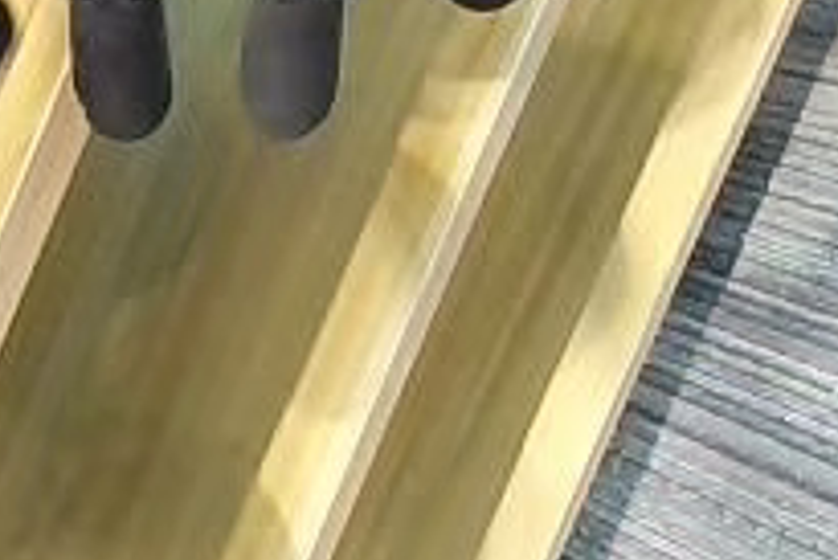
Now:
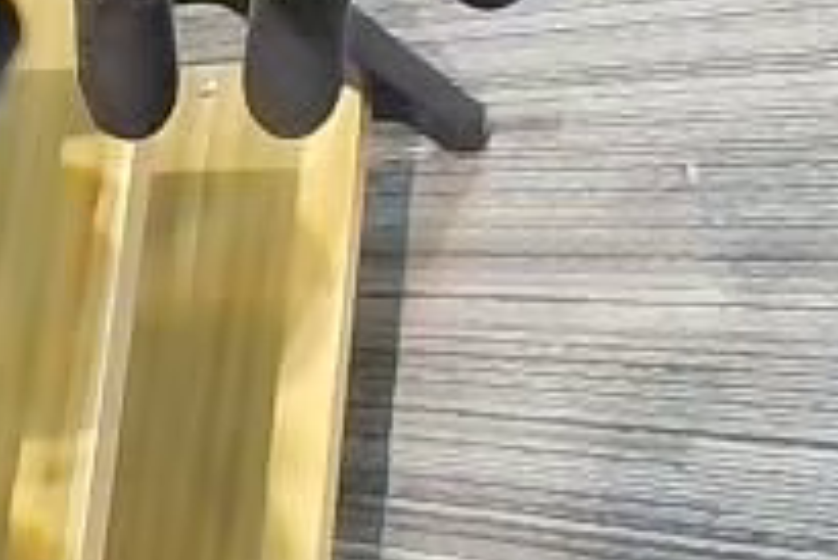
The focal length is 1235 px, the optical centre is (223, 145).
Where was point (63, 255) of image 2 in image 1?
out of view
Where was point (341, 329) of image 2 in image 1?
[751, 87]
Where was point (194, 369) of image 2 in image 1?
[571, 88]
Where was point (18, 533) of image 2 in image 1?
[396, 164]
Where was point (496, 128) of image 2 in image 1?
out of view
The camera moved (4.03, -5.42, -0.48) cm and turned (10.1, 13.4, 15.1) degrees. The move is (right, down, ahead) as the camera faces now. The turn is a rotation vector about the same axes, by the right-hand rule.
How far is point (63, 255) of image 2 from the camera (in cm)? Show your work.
Match in image 1: out of view, so can't triangulate
Depth by eye ≈ 42.5 cm
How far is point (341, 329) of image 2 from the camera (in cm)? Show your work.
Match in image 1: (751, 87)
Lens distortion: small
Corrected for the turn = (751, 87) rotated by (-10.1, -13.4, -15.1) degrees = (434, 210)
Shift in y = 210 − 329 = -119 px
Pixels from centre = 210 − 145 = 65 px
Depth = (focal length × move down − pixels from centre × move ahead) / shift = (1235 × (-5.42) − 65 × (-0.48)) / (-119) = (-6693.7 − (-31.2)) / (-119) = -6662.5 / (-119) = 56.0 cm
